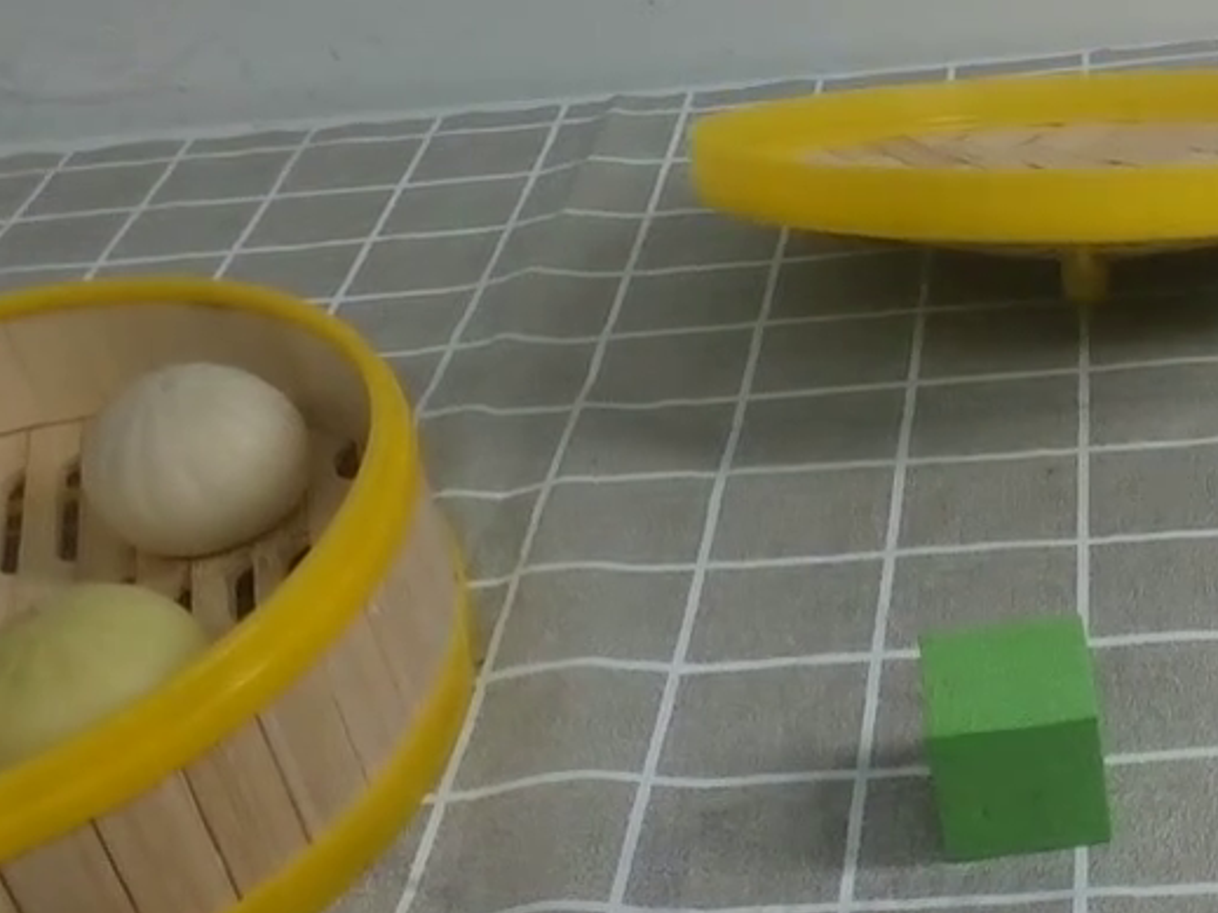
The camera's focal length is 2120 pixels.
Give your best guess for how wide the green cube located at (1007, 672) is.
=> 3.4cm
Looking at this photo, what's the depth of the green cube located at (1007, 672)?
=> Close to 42.7cm.
